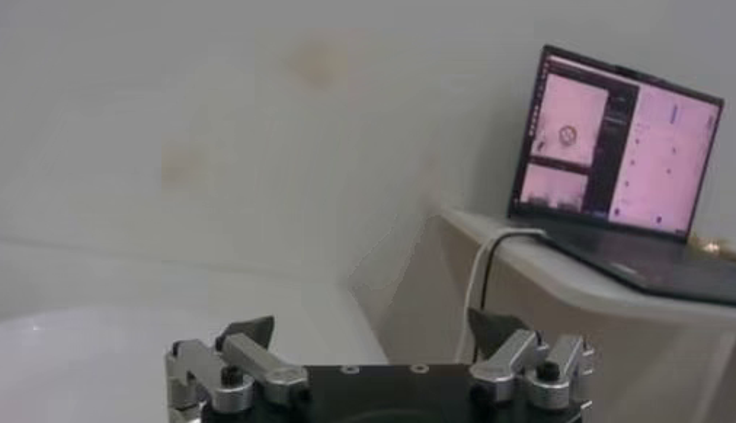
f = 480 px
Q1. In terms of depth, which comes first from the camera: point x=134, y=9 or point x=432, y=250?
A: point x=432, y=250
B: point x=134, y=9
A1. B

